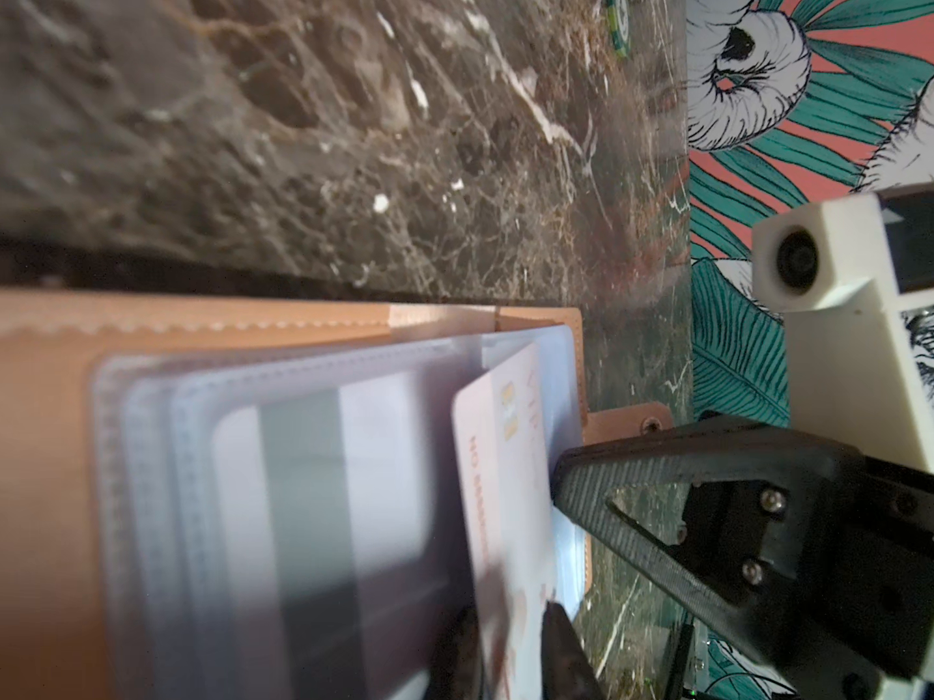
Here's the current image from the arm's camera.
From the end effector fingertips to the white credit card seen at (504, 515) it is 2.3 cm.
